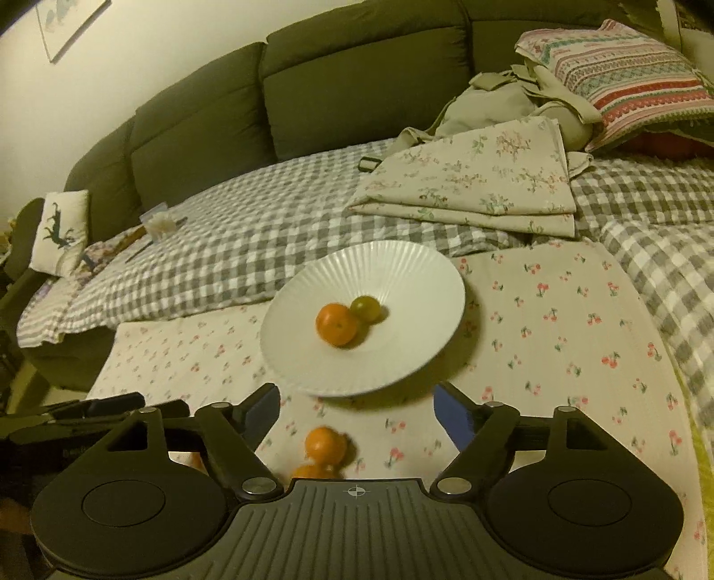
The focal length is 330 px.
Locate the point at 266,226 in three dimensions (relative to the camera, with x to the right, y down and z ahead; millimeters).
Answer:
(-141, -125, 483)

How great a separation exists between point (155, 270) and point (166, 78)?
95.3 centimetres

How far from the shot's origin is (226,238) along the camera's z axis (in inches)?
19.48

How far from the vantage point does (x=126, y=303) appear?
525 millimetres

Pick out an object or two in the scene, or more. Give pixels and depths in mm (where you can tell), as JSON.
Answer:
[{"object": "small green fruit", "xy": [365, 308], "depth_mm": 344}, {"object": "striped pillow", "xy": [625, 72]}, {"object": "white ribbed plate", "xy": [402, 263], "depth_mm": 375}, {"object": "beige bag", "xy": [500, 107], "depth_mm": 470}, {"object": "small cushion", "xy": [63, 232]}, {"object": "orange mandarin", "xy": [337, 324], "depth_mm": 326}]

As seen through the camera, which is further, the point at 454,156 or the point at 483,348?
the point at 454,156

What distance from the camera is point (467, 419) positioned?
0.095 meters

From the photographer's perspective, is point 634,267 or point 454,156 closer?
point 634,267

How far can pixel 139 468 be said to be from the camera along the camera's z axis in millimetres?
54

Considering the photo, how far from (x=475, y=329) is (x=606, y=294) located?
0.455 ft

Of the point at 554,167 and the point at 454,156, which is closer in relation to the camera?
the point at 554,167

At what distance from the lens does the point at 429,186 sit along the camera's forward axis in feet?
1.334

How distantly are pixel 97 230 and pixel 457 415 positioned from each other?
1.442 m

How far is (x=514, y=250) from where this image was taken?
0.337 metres

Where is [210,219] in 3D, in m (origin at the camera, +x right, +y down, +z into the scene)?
(-0.304, -0.183, 0.620)

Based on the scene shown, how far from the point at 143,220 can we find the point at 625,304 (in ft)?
2.768

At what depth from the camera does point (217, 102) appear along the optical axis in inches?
31.39

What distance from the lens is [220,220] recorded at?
57.4 centimetres
